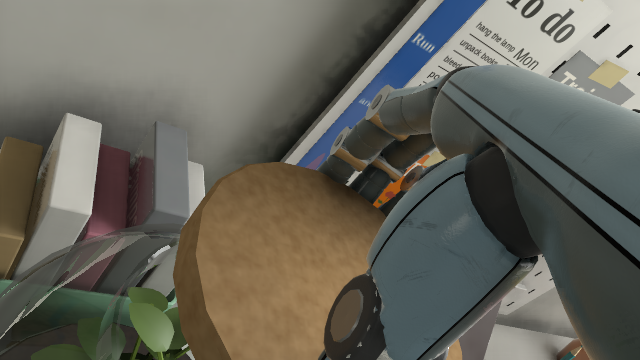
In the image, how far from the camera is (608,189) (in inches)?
2.82

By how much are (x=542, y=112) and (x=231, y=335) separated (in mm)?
105

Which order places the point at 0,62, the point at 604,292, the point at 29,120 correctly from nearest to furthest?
the point at 604,292 < the point at 0,62 < the point at 29,120

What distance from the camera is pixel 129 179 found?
1.313 feet

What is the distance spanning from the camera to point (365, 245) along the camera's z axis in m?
0.223

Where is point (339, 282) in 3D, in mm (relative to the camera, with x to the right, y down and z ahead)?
(7, 39, 197)

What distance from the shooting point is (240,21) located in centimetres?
37.3

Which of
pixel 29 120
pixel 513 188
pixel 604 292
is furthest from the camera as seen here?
pixel 29 120

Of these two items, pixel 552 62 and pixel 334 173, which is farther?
pixel 552 62

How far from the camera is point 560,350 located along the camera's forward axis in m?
0.956

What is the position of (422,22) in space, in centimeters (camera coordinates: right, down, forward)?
(7.4, -11.4, 37.0)

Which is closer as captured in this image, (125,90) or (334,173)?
(334,173)

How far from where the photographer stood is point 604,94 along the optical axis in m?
0.467

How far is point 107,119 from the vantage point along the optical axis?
1.369 ft

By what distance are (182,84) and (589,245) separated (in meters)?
0.375

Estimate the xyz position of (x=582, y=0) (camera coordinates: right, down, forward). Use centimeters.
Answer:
(19.6, -13.4, 38.1)

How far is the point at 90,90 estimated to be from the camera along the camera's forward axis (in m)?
0.393

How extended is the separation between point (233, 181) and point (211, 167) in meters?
0.295

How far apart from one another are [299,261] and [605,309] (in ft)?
0.436

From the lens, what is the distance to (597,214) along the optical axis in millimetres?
71

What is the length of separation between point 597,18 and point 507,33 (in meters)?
0.074

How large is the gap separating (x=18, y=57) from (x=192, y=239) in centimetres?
27.9

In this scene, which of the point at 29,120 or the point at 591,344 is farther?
the point at 29,120
